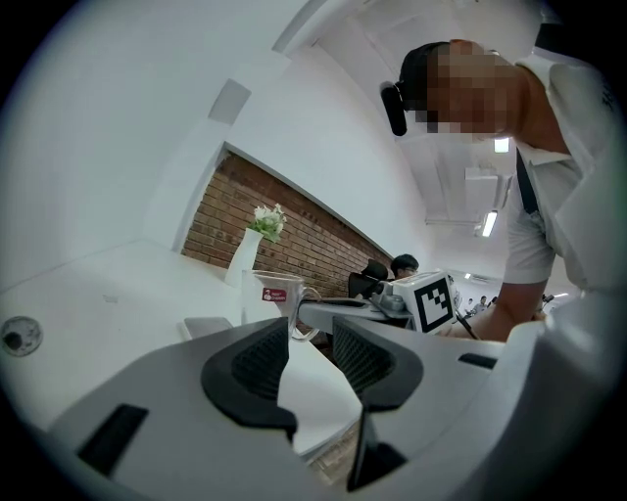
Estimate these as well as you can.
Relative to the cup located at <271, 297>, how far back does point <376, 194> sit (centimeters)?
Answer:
about 140.5 cm
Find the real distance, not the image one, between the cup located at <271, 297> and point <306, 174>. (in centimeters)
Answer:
about 102.9 cm
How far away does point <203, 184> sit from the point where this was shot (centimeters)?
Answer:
about 69.7 cm
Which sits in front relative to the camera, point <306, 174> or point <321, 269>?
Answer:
point <306, 174>
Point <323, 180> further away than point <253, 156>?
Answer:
yes
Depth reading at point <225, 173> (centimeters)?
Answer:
about 80.7 cm
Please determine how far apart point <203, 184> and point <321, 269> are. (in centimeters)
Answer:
about 115.1 cm
